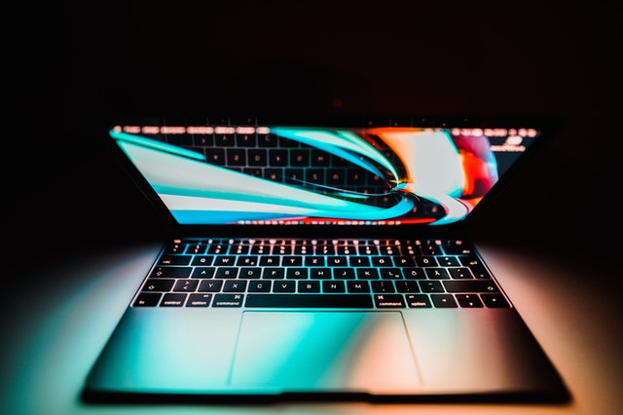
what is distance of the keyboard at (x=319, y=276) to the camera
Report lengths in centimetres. 34.8 centimetres
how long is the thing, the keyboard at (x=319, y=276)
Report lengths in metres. 0.271 metres
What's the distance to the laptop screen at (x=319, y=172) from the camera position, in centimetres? 35.0 centimetres
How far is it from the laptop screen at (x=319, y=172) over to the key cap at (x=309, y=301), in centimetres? 10.0 centimetres
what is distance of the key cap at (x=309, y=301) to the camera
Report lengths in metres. 0.323 metres
